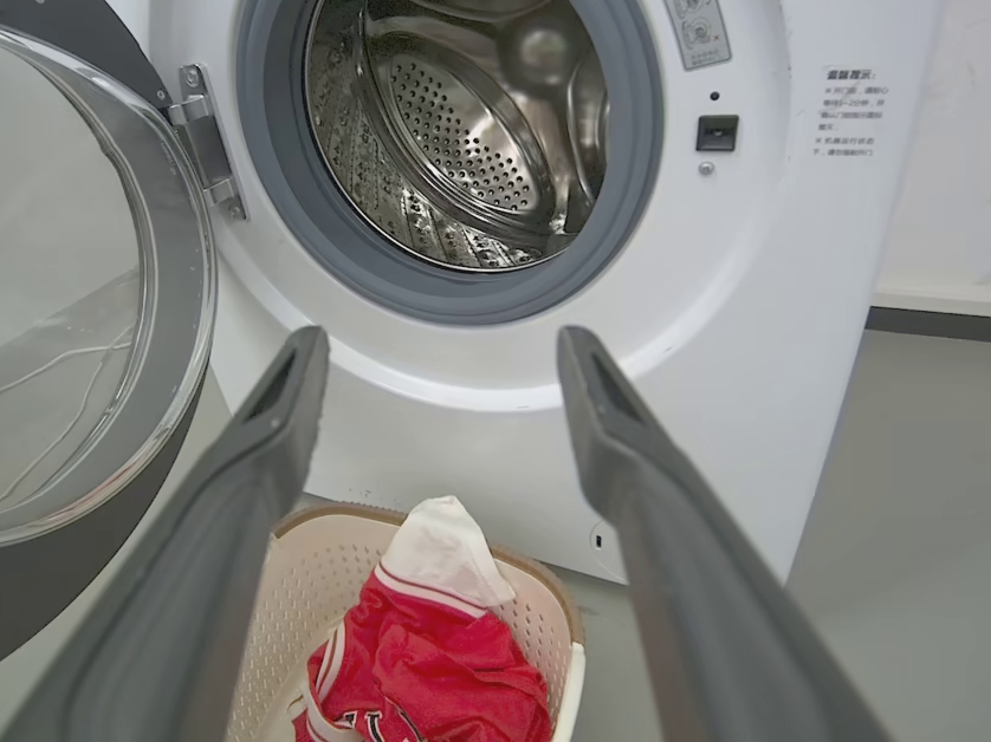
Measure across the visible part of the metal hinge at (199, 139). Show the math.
Actual size: about 12.1 cm
Edges: (179, 71), (221, 208)
Size in the image = sqrt((221 - 179)^2 + (208 - 71)^2) = 143 px
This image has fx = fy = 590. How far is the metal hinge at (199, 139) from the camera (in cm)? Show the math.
Distance = focal length * actual size / size in the image = 590 * 12.1 / 143 = 49.9 cm
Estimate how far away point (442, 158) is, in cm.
85.2
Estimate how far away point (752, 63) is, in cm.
32.8
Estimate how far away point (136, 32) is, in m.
0.476
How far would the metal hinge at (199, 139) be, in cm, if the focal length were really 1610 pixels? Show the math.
Distance = focal length * actual size / size in the image = 1610 * 12.1 / 143 = 136.2 cm
